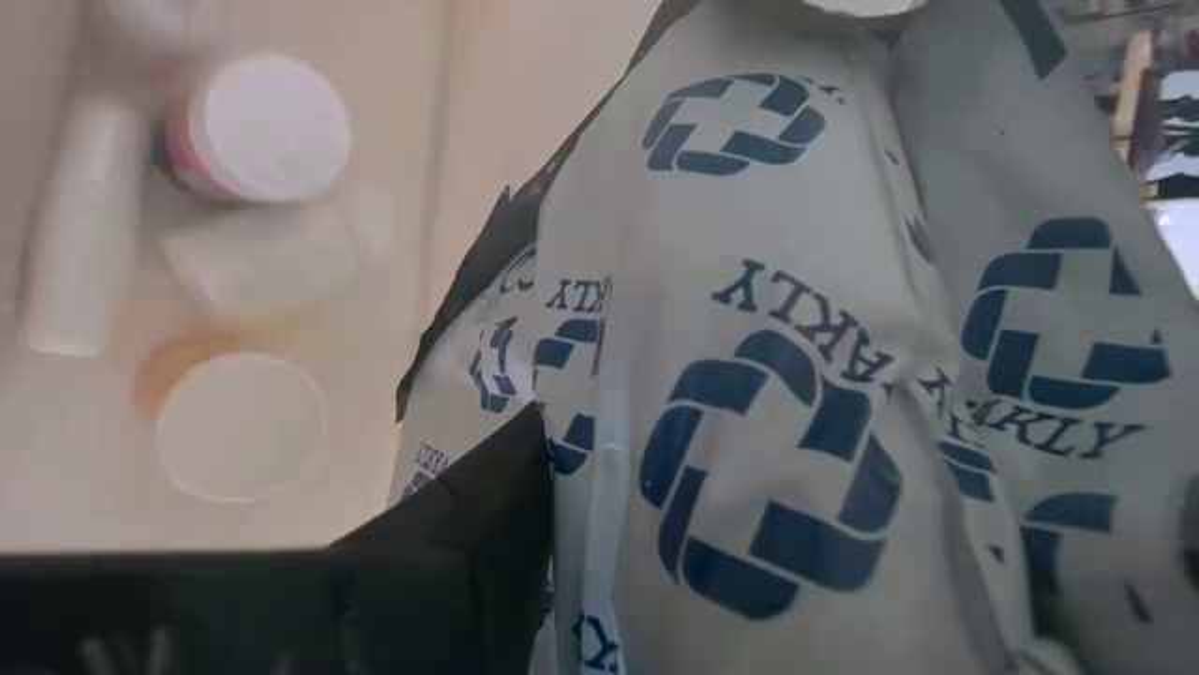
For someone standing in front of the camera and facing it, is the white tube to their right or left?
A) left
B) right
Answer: B) right
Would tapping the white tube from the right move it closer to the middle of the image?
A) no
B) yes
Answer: A) no
